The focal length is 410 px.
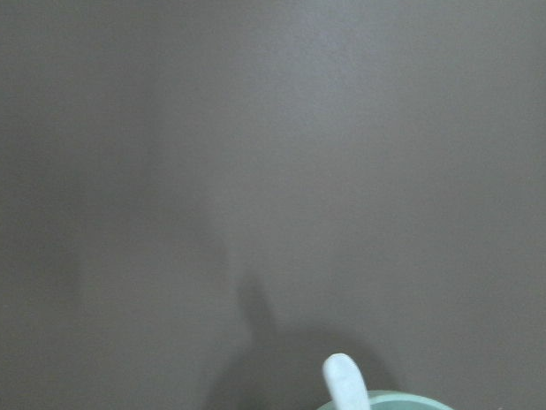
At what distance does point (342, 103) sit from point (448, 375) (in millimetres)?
200

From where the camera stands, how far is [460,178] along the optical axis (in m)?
0.301

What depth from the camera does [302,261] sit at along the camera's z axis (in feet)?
0.864

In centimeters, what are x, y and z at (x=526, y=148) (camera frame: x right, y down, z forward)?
(19.7, -4.4, 32.0)

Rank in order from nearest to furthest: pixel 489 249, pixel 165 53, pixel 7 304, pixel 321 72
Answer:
1. pixel 7 304
2. pixel 165 53
3. pixel 321 72
4. pixel 489 249

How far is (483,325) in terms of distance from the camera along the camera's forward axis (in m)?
0.293

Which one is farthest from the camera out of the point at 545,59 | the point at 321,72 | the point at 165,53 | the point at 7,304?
the point at 545,59

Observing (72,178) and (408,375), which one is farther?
(408,375)

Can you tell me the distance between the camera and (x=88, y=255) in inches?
9.12

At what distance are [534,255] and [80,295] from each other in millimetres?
316

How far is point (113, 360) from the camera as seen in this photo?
22.9 centimetres

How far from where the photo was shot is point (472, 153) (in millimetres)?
306

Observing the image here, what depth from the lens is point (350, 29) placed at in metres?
0.290

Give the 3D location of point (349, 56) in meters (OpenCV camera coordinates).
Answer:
(0.053, -0.104, 0.288)

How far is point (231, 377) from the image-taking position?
0.801 ft

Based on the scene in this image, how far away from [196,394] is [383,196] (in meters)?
0.173

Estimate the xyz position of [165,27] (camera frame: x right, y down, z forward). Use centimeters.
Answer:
(-6.7, -11.1, 25.7)

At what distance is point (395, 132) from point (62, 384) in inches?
10.21

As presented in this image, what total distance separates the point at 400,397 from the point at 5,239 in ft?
0.743

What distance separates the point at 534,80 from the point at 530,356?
0.703ft

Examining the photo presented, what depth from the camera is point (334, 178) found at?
0.275 meters

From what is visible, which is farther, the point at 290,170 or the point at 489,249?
the point at 489,249

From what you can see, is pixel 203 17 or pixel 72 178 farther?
pixel 203 17
